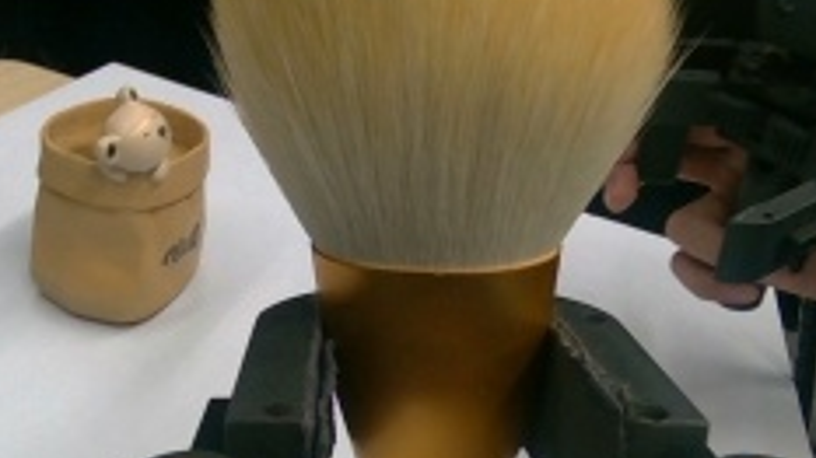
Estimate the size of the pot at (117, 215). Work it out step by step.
Real size: about 10.3 cm
Edge pixels: (112, 323), (127, 90)
Size in pixels = sqrt((127 - 112)^2 + (323 - 90)^2) = 233 px
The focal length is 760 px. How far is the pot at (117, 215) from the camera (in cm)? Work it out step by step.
Depth = focal length * real size / size in pixels = 760 * 10.3 / 233 = 33.6 cm
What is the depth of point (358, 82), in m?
0.067
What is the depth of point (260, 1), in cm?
6.7
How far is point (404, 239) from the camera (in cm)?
7.6
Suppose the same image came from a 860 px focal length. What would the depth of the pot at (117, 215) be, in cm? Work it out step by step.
Depth = focal length * real size / size in pixels = 860 * 10.3 / 233 = 38.0 cm
